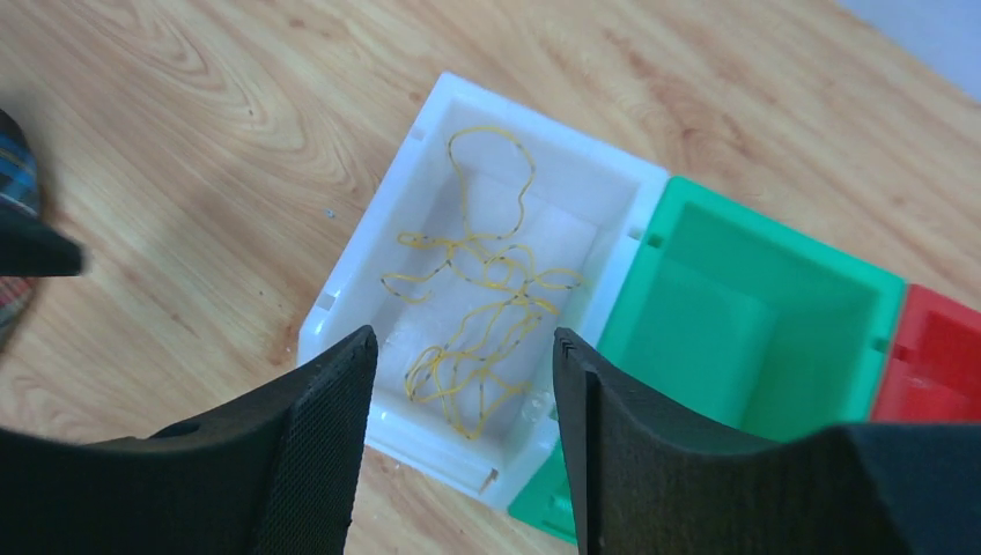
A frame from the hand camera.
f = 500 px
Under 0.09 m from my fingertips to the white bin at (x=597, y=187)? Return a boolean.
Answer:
false
